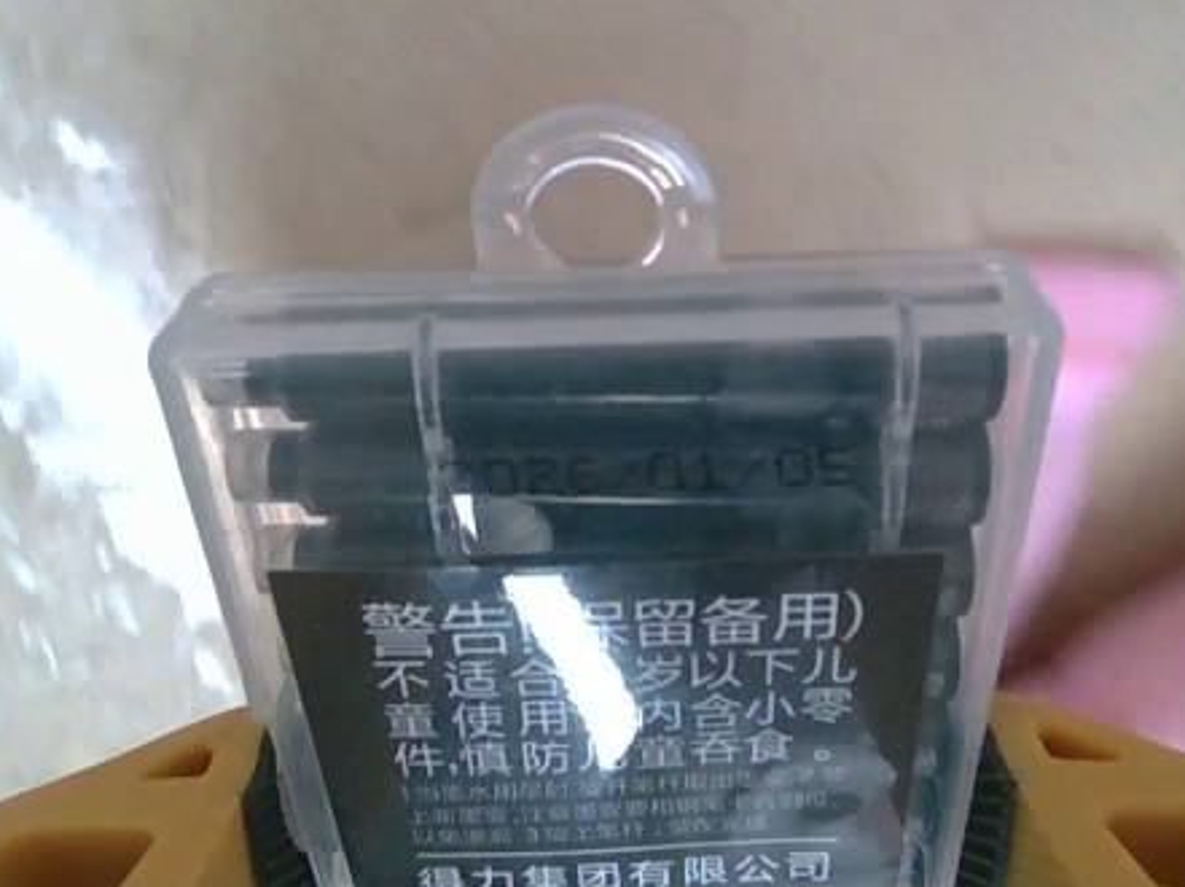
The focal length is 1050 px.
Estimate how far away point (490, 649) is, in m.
0.07
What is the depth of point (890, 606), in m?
0.07
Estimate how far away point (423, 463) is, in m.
0.07
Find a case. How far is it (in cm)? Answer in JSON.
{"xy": [611, 565], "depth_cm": 6.8}
